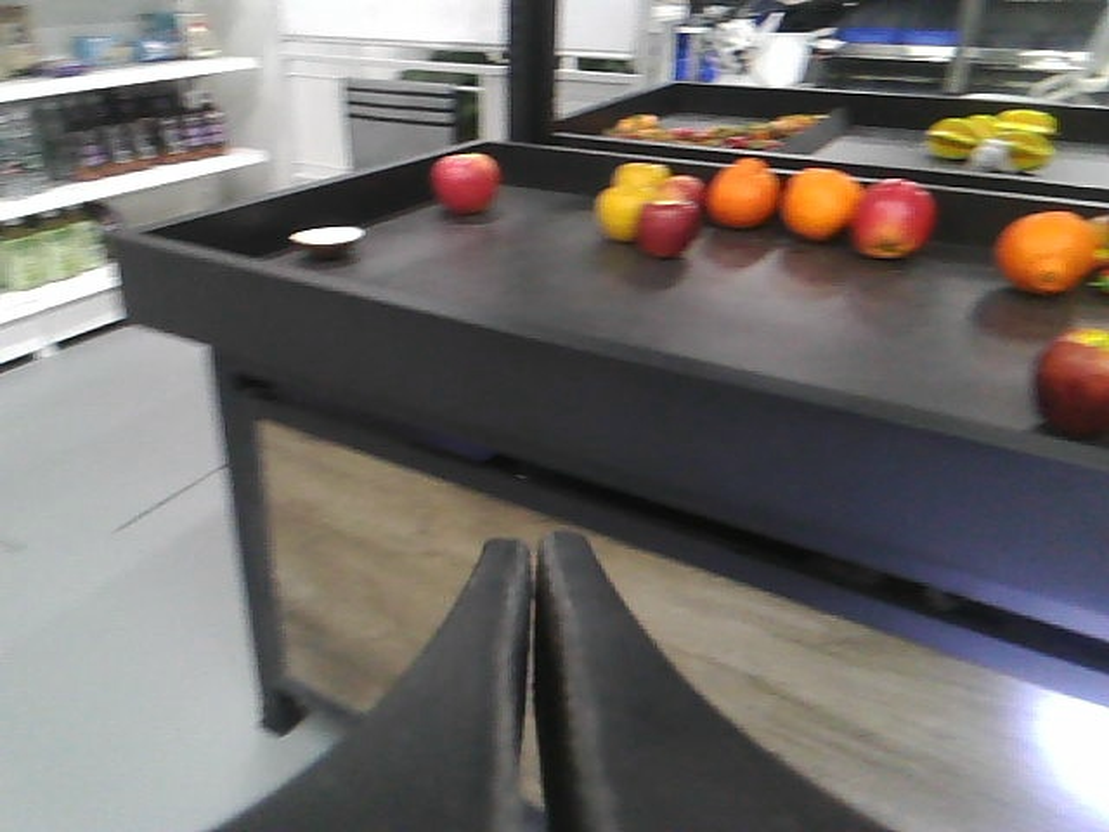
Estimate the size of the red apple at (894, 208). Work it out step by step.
Physical size ≈ 9.6 cm
Edges: (894, 179), (894, 257)
Apparent size = 257 − 179 = 78 px
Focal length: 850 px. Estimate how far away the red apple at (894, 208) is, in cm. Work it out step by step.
Depth = focal length × physical size ÷ apparent size = 850 × 9.6 ÷ 78 = 104.6 cm
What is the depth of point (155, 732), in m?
1.286
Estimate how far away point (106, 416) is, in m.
2.191
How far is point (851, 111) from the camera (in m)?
1.915
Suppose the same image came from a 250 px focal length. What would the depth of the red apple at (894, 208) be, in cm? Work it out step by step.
Depth = focal length × physical size ÷ apparent size = 250 × 9.6 ÷ 78 = 30.8 cm
